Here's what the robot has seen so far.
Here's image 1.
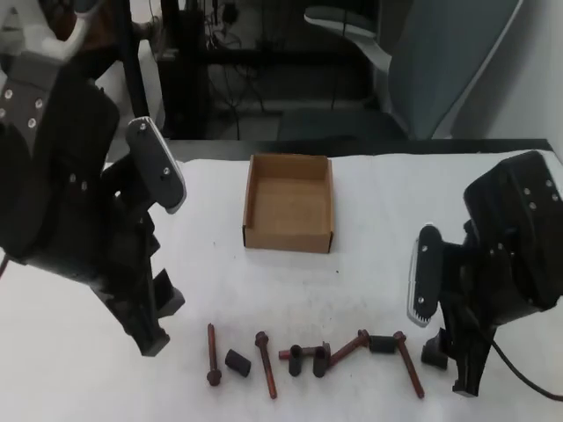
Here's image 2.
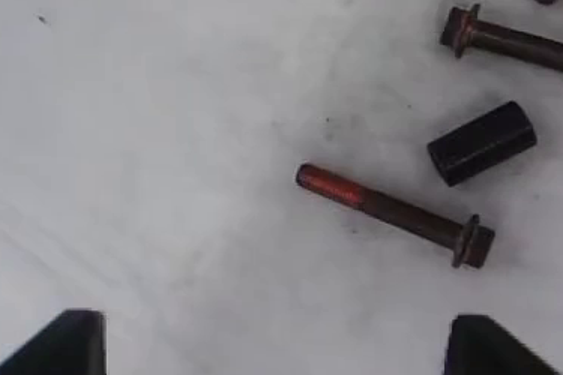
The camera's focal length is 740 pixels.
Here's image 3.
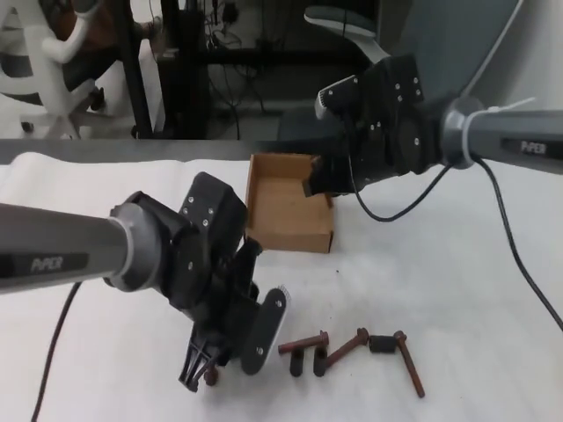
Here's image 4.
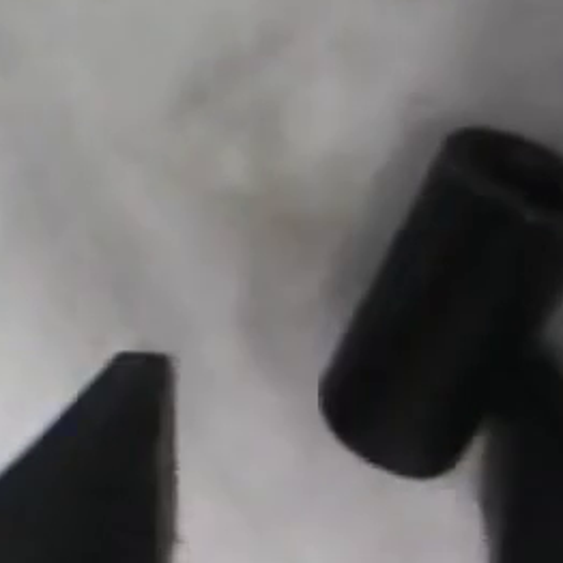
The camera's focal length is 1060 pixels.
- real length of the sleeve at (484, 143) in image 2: 0.04 metres
